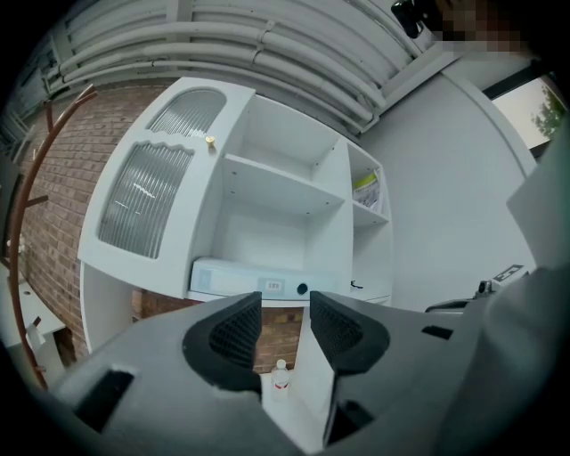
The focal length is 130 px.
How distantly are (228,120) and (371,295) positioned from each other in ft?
2.285

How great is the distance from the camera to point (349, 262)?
371mm

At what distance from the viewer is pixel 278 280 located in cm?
27.4

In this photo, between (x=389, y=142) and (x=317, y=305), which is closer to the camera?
(x=317, y=305)

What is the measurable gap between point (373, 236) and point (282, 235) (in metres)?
0.430

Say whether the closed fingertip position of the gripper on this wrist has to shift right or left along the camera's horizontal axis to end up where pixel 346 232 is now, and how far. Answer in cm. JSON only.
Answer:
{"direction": "right", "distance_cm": 18.1}

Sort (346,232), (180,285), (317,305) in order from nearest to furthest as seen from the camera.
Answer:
1. (317,305)
2. (180,285)
3. (346,232)

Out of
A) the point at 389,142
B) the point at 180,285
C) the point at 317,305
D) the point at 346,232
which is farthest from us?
the point at 389,142

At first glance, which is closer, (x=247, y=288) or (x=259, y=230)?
(x=247, y=288)

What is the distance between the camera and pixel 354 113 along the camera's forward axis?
860mm

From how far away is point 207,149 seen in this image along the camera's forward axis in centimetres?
25.6

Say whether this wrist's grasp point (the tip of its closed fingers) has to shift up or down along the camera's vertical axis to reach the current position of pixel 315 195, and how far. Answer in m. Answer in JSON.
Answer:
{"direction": "up", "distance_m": 0.154}

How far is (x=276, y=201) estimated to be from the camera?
49.5cm

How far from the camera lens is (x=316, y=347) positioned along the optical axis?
0.399m

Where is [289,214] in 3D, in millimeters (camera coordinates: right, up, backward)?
(16, 57, -591)

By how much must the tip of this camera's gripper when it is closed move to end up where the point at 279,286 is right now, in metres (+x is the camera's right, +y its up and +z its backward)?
(-0.021, -0.073, -0.162)

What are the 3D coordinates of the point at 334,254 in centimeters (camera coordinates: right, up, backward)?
(16.1, -8.9, -42.1)

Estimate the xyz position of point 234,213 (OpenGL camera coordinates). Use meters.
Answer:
(-0.197, 0.054, -0.503)

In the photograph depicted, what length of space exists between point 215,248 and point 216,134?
367 mm

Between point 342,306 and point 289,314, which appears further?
point 289,314

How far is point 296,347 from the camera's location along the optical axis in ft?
1.809

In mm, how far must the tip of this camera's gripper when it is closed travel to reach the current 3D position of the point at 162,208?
286

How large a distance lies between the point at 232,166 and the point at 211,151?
0.213ft

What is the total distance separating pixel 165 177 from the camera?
0.721 feet

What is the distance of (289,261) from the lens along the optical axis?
55.5cm

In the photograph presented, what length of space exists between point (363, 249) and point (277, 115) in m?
0.715

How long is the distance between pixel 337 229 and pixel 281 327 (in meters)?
0.526
